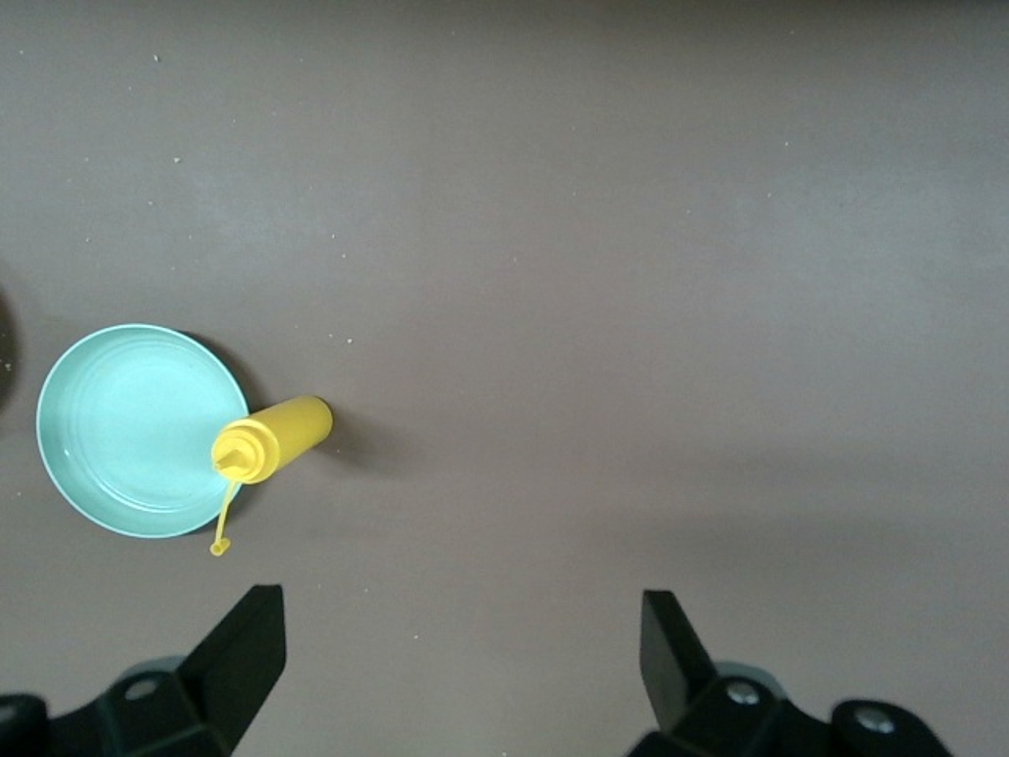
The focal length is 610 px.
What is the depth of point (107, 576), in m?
0.60
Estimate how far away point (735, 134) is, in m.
0.53
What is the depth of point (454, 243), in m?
0.55
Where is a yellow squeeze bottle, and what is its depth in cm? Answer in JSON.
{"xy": [260, 442], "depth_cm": 43.7}
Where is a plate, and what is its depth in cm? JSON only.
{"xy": [137, 398], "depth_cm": 57.0}
